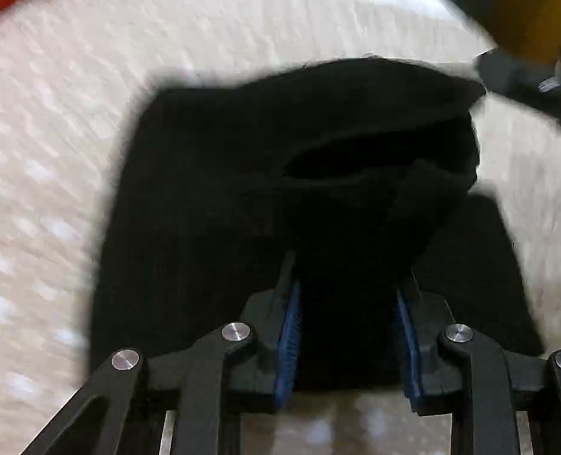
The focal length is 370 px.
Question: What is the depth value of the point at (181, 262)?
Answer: Maybe 188 mm.

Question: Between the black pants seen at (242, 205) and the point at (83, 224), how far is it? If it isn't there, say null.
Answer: That's roughly 102 mm.

